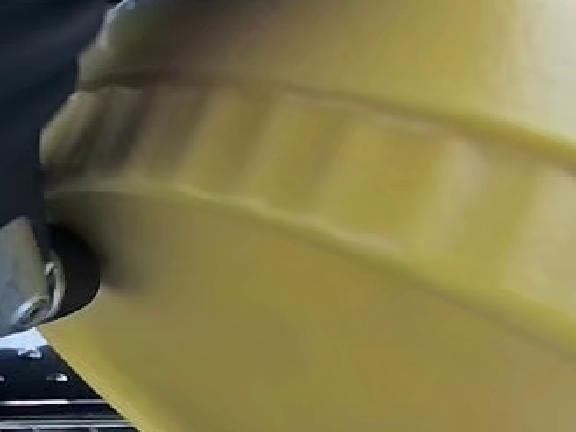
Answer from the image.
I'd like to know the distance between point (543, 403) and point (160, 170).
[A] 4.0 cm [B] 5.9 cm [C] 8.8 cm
[B]
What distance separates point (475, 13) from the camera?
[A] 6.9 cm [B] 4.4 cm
[A]
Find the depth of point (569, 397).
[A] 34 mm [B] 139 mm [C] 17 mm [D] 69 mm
[D]
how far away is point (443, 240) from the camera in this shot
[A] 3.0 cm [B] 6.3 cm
[B]
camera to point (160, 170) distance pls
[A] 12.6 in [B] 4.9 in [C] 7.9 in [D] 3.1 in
[D]
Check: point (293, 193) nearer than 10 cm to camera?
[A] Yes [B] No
[A]
